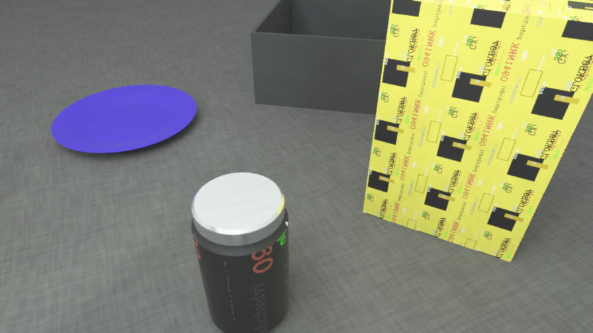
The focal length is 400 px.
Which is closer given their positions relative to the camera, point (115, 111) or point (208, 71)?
point (115, 111)

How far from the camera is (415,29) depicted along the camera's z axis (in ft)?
1.079

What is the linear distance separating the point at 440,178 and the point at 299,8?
1.973ft

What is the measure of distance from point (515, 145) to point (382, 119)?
11.5 centimetres

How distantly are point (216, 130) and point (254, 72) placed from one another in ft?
0.380

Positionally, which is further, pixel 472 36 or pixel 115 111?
pixel 115 111

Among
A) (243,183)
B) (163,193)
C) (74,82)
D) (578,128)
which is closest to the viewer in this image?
(243,183)

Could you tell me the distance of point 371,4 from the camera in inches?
32.69

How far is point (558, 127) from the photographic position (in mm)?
317

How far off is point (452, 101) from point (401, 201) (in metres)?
0.127

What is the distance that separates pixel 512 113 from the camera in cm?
32.8

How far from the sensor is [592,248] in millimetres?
422

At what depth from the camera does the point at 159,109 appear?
0.655 m

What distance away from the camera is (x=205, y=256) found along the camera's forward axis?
0.936ft

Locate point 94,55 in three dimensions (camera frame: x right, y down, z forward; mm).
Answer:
(-427, -234, 851)

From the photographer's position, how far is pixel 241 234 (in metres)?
0.266

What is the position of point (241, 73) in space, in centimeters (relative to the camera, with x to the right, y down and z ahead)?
(-10.6, -18.0, 77.8)
